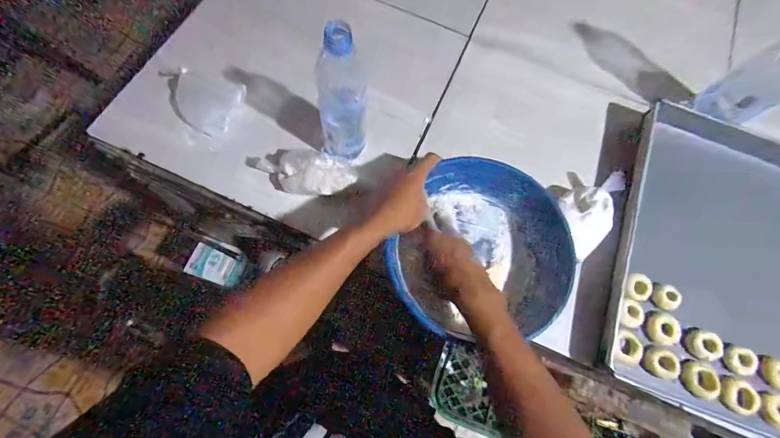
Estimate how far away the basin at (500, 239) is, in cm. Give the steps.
Endpoints: (384, 247), (574, 247)
Physical size ≈ 28.0 cm
Apparent size = 574 - 384 = 190 px
Focal length ≈ 350 px
Depth = focal length × physical size / apparent size = 350 × 28.0 / 190 = 51.6 cm
